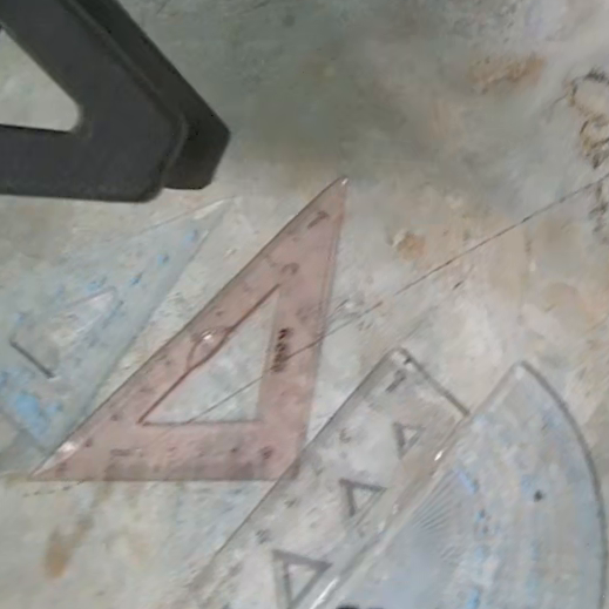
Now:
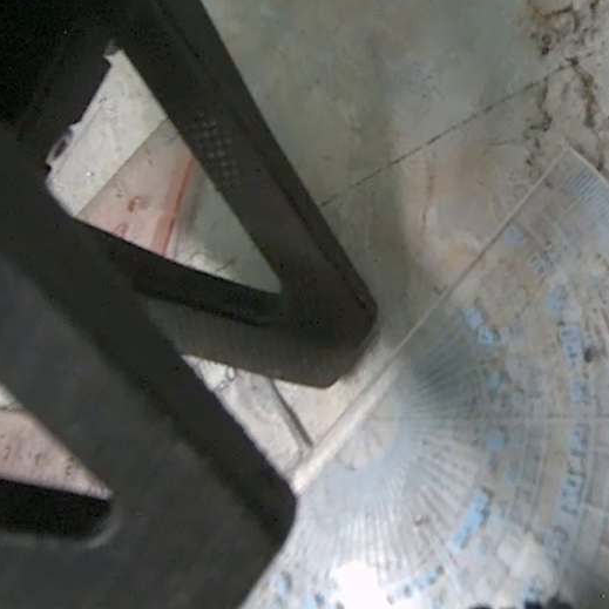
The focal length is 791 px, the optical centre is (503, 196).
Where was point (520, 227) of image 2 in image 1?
[598, 268]
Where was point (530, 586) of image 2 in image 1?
out of view
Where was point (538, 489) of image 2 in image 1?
out of view
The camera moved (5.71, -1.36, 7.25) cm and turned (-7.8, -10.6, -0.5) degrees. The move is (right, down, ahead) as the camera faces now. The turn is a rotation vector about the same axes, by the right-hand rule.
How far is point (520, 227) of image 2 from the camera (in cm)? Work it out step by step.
Same point in image 1: (598, 268)
Lens distortion: small
Without the rotation = (598, 268) rotated by (7.8, 10.6, 0.5) degrees = (751, 162)
Parallax in x = 751 - 520 = 231 px
Pixels from centre = 751 - 503 = 248 px
Depth = (focal length * move right - pixels from centre * move ahead) / parallax = (791 * 5.71 - 248 * 7.25) / 231 = (4516.61 - 1798) / 231 = 2718.61 / 231 = 11.8 cm
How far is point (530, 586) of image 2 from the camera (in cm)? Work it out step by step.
Same point in image 1: out of view, so can't triangulate
Depth: about 10.0 cm
